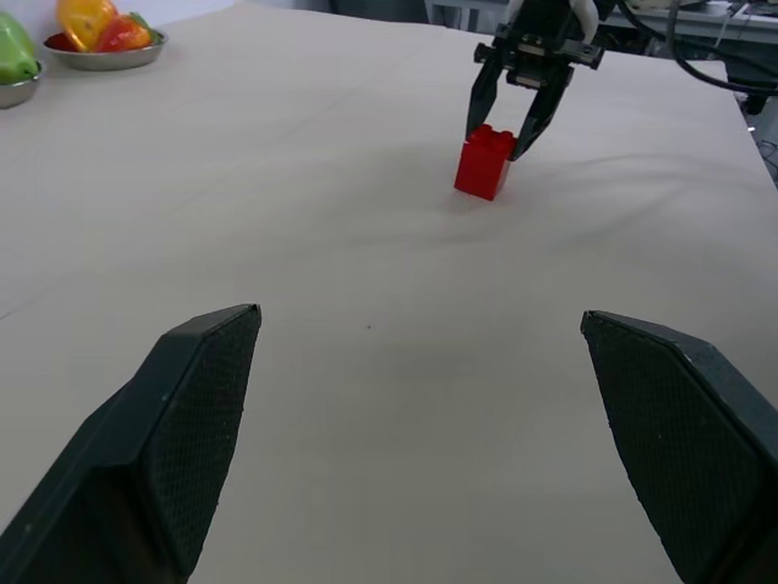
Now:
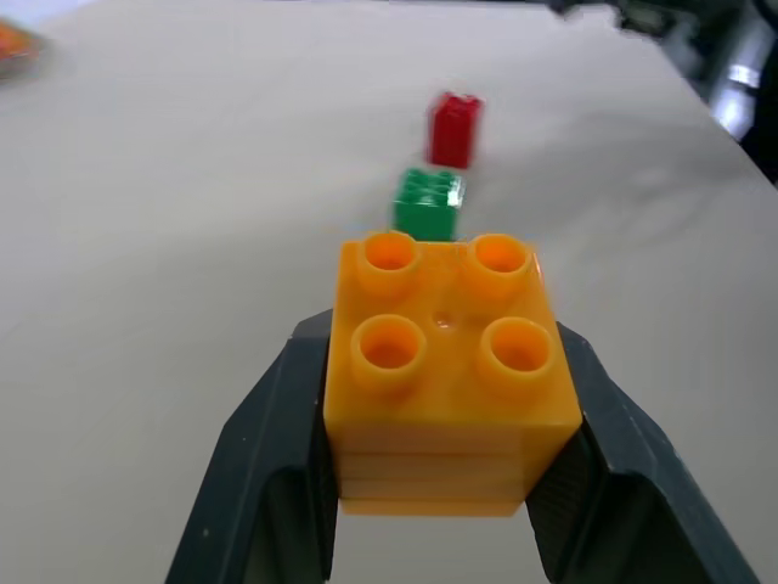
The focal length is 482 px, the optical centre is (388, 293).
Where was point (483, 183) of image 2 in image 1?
[500, 209]
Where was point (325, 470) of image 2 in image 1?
on the gripper
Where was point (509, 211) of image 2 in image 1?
[518, 238]
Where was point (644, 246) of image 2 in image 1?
[638, 290]
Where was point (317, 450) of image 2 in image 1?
on the gripper
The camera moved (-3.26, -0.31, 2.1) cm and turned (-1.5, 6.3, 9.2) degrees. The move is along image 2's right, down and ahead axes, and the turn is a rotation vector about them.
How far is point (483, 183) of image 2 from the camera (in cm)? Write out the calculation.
In image 1: (500, 209)
Lens distortion: small
Corrected for the turn = (500, 209) rotated by (1.5, -6.3, -9.2) degrees = (430, 185)
Disparity in x = 430 - 483 = -53 px
Pixels from centre = 430 - 388 = 42 px
Depth = (focal length * move right - pixels from centre * move ahead) / disparity = (482 * (-3.26) - 42 * 2.1) / (-53) = (-1571.32 - 88.2) / (-53) = -1659.52 / (-53) = 31.3 cm
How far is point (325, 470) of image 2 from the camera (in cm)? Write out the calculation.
In image 1: it moves with the camera, so can't triangulate
Depth: about 6.4 cm
